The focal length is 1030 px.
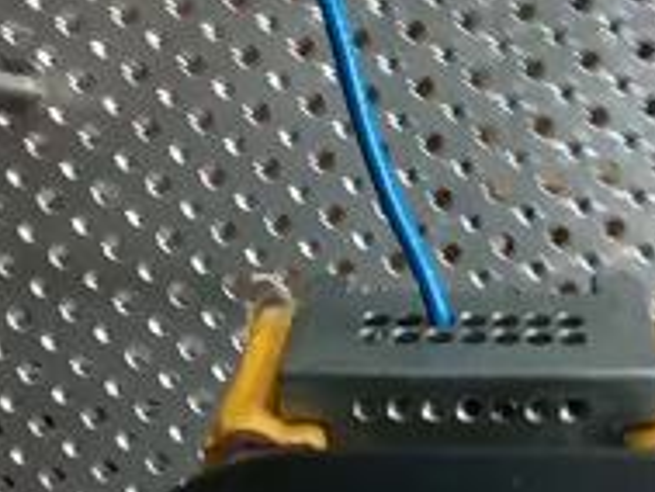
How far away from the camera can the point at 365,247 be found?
0.38 metres

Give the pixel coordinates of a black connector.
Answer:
(466, 365)

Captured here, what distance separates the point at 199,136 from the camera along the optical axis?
38.5 cm

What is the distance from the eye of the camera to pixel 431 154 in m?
0.37

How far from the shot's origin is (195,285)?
0.39 meters

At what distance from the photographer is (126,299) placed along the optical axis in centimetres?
39.7

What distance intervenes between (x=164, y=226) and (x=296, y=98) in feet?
0.22

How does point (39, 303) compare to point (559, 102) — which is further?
point (39, 303)

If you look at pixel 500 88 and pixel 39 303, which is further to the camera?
pixel 39 303

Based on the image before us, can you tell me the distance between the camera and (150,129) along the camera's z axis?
39.2 cm

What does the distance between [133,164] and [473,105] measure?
0.13m

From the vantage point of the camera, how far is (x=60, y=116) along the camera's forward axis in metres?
0.40

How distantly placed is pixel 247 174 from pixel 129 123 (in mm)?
46

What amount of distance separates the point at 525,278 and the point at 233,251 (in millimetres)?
107

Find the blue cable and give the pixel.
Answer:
(369, 129)

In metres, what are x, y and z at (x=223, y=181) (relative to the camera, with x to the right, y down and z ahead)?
(-0.037, -0.023, 0.389)

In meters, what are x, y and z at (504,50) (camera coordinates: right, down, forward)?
(0.062, -0.069, 0.365)

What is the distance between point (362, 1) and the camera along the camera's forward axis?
1.217 feet
